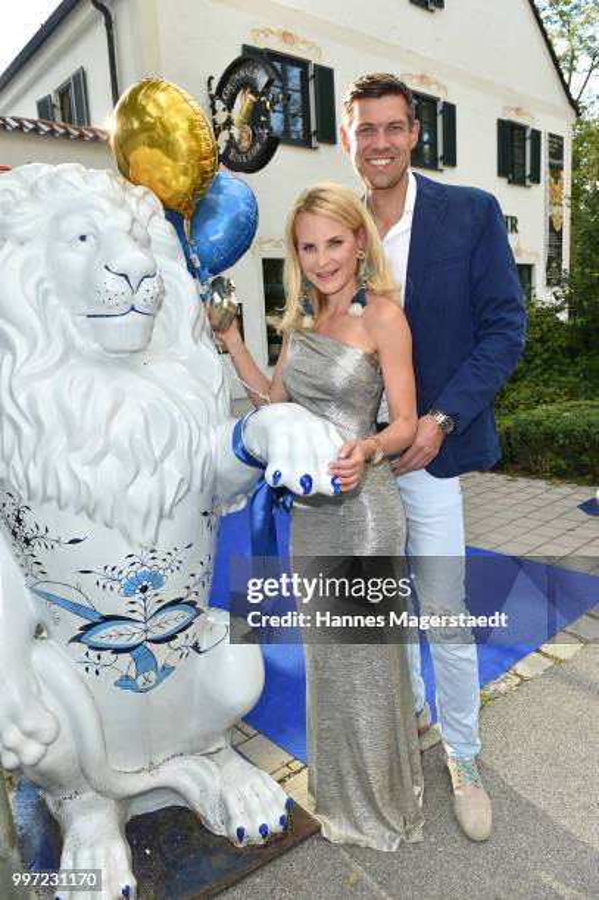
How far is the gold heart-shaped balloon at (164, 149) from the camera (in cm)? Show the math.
Edge pixels: (164, 80), (164, 209)
Physical span ≈ 33.1 cm
Span in pixels = 209 - 80 = 129 px
Focal length ≈ 700 px
Distance from the camera = focal length × physical span / span in pixels = 700 × 33.1 / 129 = 179.6 cm
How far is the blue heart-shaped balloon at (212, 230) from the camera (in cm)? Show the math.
Edge pixels: (183, 253), (255, 195)
Physical span ≈ 26.3 cm
Span in pixels = √((255 - 183)² + (253 - 195)²) = 92 px
Distance from the camera = focal length × physical span / span in pixels = 700 × 26.3 / 92 = 200.1 cm
